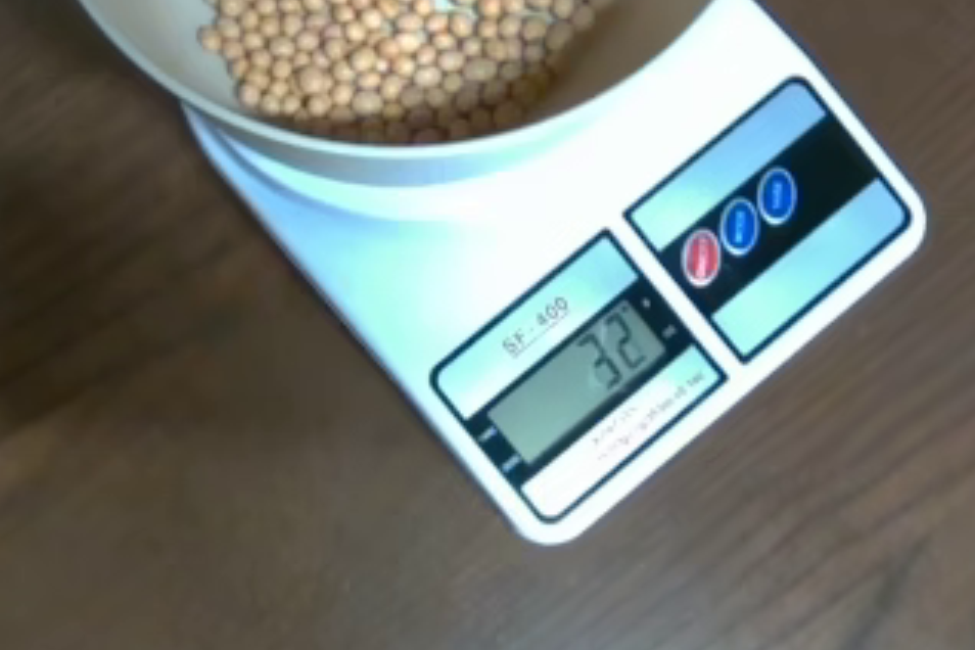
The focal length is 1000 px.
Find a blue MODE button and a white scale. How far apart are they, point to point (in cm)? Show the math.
Blue MODE button: at (774, 185), depth ≈ 28.9 cm
White scale: at (577, 320), depth ≈ 28.6 cm
Gap in the image plane ≈ 7.0 cm
Depth gap = 28.9 - 28.6 = 0.3 cm
Distance = √(gap in the image plane² + depth gap²) = √(7.0² + 0.3²) = 7.0 cm
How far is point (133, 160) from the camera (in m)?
0.317
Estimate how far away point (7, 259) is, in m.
0.315
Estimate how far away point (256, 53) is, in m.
0.271
